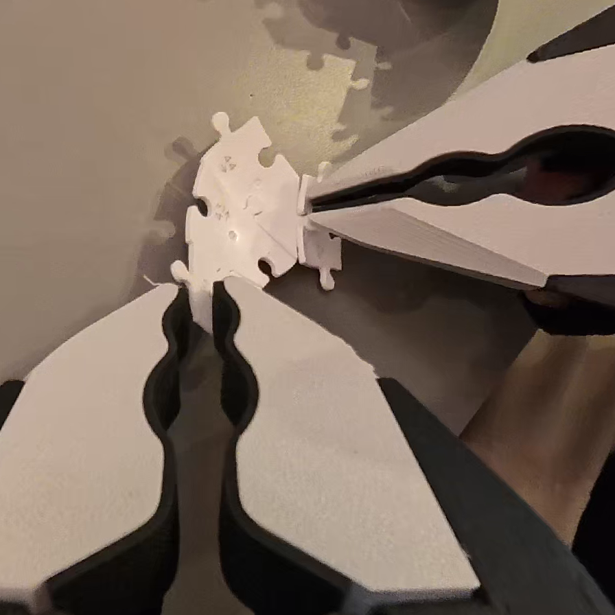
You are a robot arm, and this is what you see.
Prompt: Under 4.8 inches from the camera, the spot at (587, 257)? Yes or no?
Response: No

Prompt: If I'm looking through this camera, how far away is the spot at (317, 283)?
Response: 7.4 inches

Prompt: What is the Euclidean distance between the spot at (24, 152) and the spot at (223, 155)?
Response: 2.2 inches

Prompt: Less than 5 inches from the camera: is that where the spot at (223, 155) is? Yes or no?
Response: No

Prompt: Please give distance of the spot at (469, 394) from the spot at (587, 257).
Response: 3.4 inches

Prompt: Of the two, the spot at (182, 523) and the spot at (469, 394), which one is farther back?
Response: The spot at (469, 394)

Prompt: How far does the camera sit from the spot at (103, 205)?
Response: 5.7 inches

